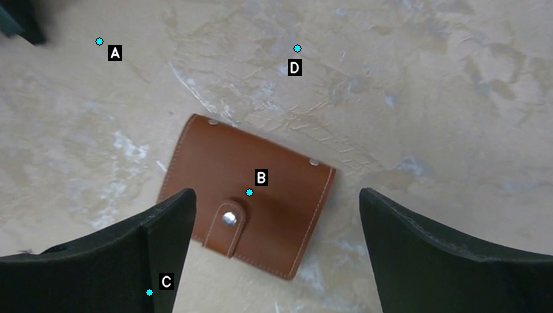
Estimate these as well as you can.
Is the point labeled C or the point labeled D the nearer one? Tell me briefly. The point labeled C is closer to the camera.
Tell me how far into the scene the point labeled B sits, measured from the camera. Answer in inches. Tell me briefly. Maybe 7.3 inches.
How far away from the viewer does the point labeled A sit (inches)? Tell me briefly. Around 8.5 inches.
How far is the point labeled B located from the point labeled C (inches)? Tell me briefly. About 3.8 inches, straight-line.
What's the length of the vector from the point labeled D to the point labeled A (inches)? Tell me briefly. Estimated: 5.7 inches.
